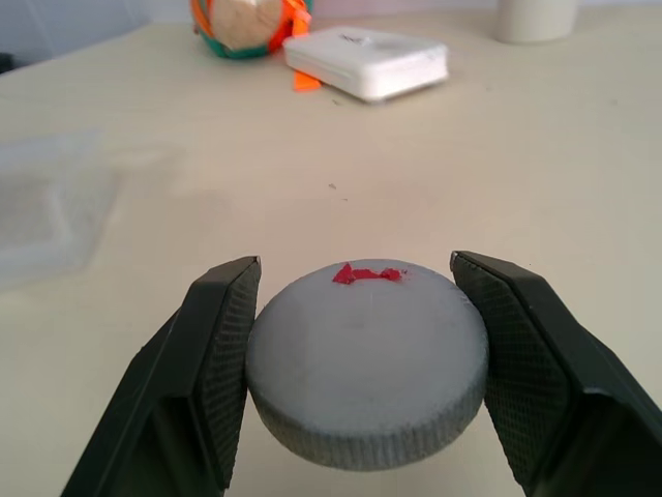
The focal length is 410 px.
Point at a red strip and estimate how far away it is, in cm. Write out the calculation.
Pixel: (348, 274)
Edge pixels: (337, 273), (400, 273)
Size in the image = 400 - 337 = 63 px
Actual size ≈ 1.4 cm
Distance = focal length · actual size / size in the image = 410 · 1.4 / 63 = 9.1 cm
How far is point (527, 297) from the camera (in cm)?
6.9
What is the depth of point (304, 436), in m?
0.065
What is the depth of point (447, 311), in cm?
8.0
